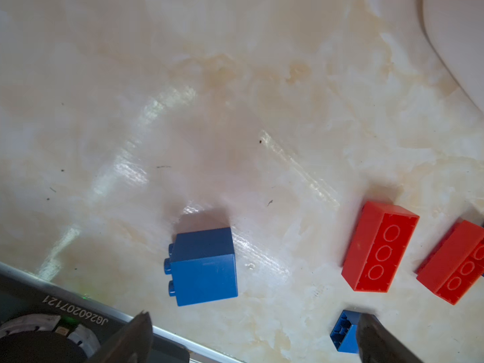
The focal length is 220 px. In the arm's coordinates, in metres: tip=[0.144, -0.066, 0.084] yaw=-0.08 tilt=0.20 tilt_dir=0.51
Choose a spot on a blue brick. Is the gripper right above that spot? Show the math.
Blue brick: at (205, 267)
Spot straight below the gripper: (237, 251)
Gap right in the image ≈ -0.020 m
Gap up in the image ≈ -0.005 m
Image right, in the arm's axes = (cos(yaw), sin(yaw)) = (cos(-0.08), sin(-0.08)) = (0.997, -0.080)
Image up, in the arm's axes = (-sin(yaw), cos(yaw)) = (0.080, 0.997)
Move = gap right × image right + gap up × image up = -0.020 × (0.997, -0.080) + (-0.005) × (0.080, 0.997) = (-0.020, -0.003) m
New position = tip + move = (0.144, -0.066) + (-0.020, -0.003) = (0.124, -0.069) m
Length of the move = √((-0.020)² + (-0.003)²) = 0.02022 m
Lined up (within 0.02 m)? 0.02022 ≥ 0.02, so no
